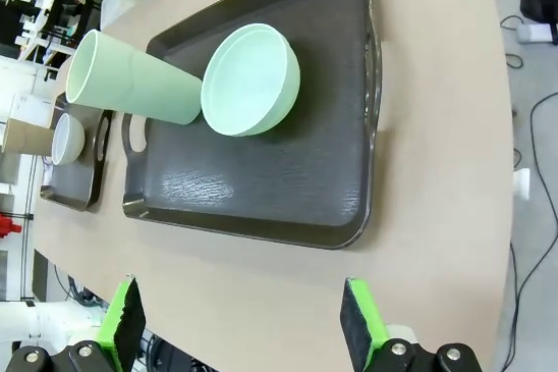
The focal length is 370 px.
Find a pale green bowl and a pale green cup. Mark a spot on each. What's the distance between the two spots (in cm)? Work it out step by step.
Pale green bowl: at (252, 80), depth: about 40.1 cm
Pale green cup: at (131, 82), depth: about 38.7 cm
Offset in the image plane: about 13.2 cm
Depth offset = 40.1 - 38.7 = 1.4 cm
Distance = sqrt(offset in the image plane^2 + depth offset^2) = sqrt(13.2^2 + 1.4^2) = 13.3 cm
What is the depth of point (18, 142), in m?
0.78
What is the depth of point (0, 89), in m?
3.66
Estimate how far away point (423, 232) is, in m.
0.26
